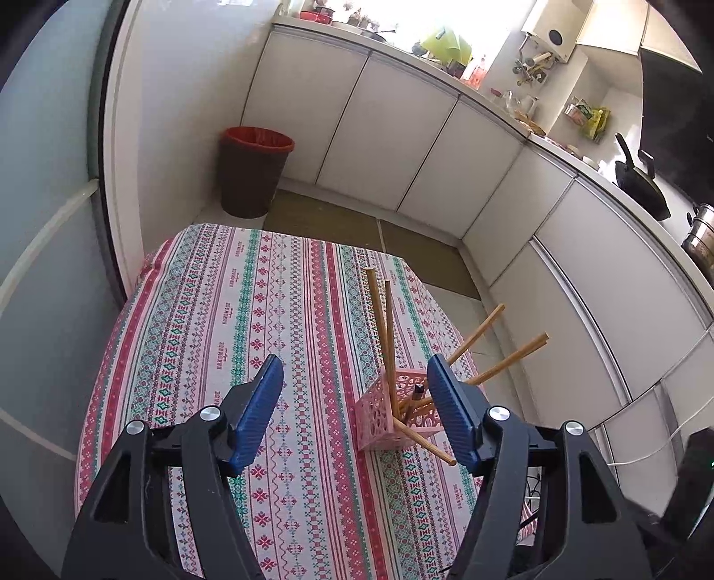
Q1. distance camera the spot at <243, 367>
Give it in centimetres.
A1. 31.8 centimetres

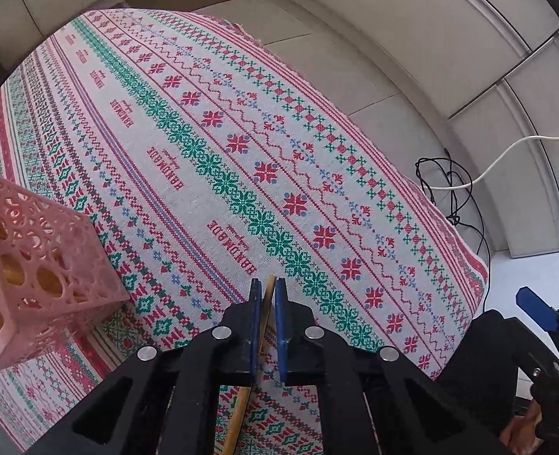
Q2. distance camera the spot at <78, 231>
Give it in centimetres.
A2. 10.5 centimetres

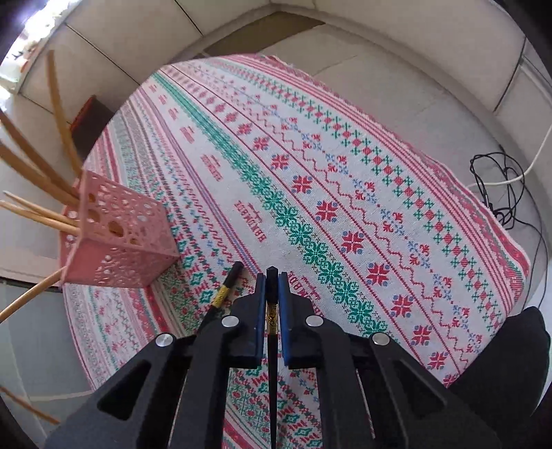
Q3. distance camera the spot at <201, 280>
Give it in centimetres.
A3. 16.7 centimetres

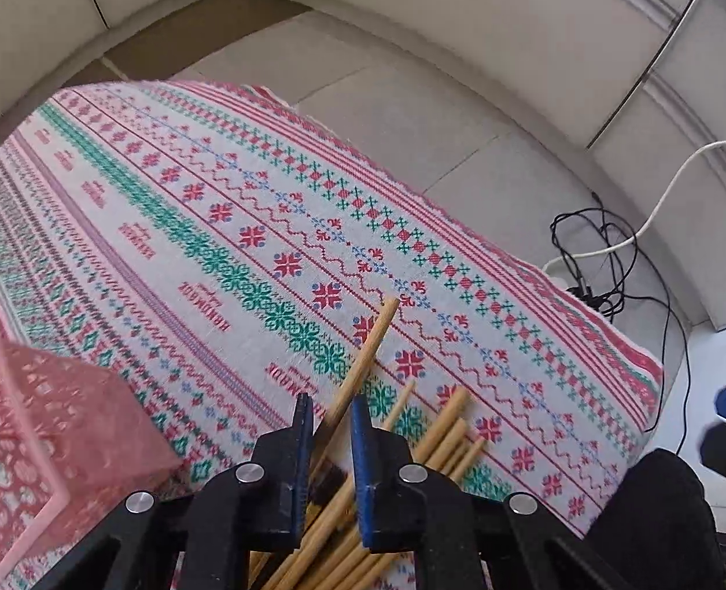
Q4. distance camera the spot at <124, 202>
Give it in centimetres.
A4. 20.4 centimetres

